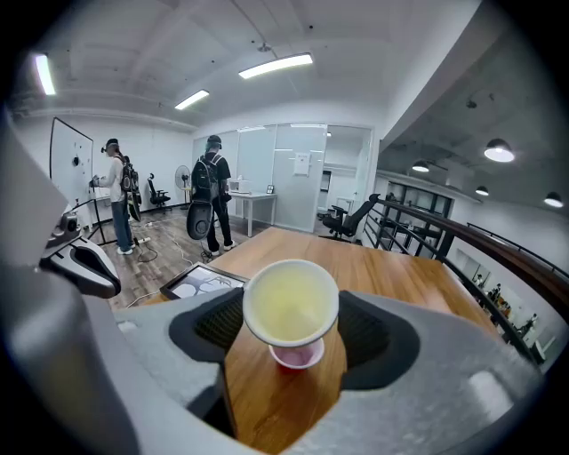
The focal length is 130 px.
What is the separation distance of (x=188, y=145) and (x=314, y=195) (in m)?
4.620

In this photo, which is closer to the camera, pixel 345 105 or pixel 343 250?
pixel 343 250

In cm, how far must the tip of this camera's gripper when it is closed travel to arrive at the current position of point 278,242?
52.3

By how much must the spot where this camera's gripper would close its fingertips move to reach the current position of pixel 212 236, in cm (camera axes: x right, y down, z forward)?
(-105.3, 13.0, 162.6)

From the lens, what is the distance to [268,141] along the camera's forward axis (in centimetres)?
289.6

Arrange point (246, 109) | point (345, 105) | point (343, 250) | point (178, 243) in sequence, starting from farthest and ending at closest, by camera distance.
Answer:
point (246, 109) → point (345, 105) → point (178, 243) → point (343, 250)

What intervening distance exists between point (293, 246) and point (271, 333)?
1.716 ft

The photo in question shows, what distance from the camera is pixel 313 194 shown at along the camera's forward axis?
112.76 inches

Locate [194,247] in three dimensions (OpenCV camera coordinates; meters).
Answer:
(-1.484, 0.377, 1.867)

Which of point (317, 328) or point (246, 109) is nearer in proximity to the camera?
point (317, 328)

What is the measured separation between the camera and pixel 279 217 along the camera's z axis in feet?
10.737

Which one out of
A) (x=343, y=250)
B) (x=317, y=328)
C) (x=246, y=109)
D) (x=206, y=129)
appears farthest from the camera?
(x=206, y=129)

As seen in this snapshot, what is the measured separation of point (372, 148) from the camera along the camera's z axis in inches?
87.36

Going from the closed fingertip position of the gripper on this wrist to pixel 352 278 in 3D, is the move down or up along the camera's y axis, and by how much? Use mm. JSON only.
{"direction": "down", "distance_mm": 128}

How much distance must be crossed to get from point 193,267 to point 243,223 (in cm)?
297.4

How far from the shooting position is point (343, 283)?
0.378 meters

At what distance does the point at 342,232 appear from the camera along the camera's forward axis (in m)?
2.255

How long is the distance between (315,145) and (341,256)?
275.9cm

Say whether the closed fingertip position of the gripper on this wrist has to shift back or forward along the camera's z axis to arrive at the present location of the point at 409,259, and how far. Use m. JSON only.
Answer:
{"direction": "forward", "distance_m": 0.415}

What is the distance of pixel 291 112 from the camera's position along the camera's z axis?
2.515 meters

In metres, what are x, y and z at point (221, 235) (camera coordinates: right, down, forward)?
(-1.269, 0.217, 2.430)

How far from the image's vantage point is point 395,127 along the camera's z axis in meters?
1.506

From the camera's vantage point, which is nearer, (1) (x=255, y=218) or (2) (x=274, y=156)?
(2) (x=274, y=156)

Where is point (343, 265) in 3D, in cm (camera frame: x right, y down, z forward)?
(21.2, 15.8, 47.6)

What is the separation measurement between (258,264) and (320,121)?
311.3 cm

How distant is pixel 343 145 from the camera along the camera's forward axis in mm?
3414

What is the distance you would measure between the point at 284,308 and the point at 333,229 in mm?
2363
